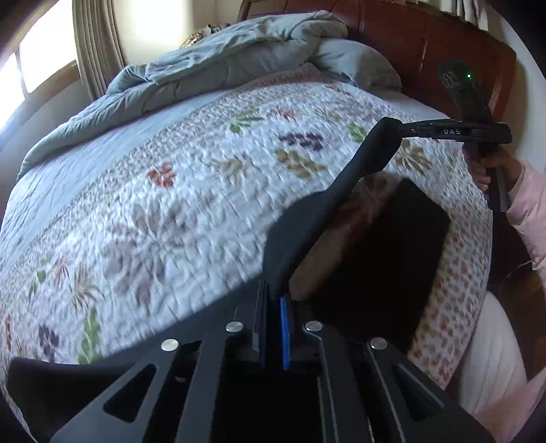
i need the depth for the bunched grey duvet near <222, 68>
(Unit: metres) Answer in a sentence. The bunched grey duvet near <222, 68> appears at a camera distance of 0.536m.
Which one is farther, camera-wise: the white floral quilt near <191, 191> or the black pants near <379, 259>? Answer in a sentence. Checking the white floral quilt near <191, 191> against the black pants near <379, 259>, the farther from the camera turns out to be the white floral quilt.
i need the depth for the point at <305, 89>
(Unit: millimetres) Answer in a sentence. In this image, the depth of the point at <305, 89> is roughly 533mm.
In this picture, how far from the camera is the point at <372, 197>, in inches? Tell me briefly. The point at <372, 197> appears at a camera distance of 11.2in.
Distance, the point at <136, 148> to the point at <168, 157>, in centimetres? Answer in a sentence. The point at <136, 148> and the point at <168, 157> sit about 16.8cm from each other.
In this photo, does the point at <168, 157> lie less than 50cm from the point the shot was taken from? Yes.
